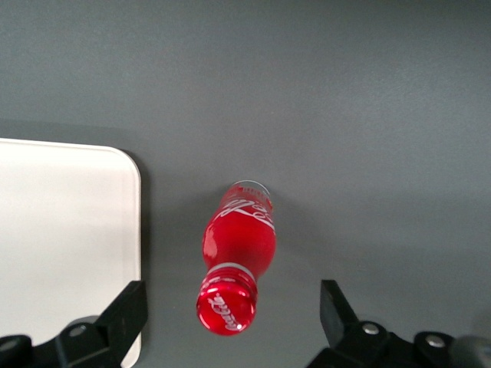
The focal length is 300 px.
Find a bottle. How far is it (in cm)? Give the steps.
Pixel: (239, 237)
Edges: (202, 254), (270, 261)
Apparent size = sqrt((270 - 202)**2 + (261 - 254)**2) = 68 px
Real size ~ 4.6 cm
Distance from the camera = focal length * real size / apparent size = 300 * 4.6 / 68 = 20.3 cm
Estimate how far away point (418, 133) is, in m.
0.29
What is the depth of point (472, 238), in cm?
31.3
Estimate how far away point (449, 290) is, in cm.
32.5
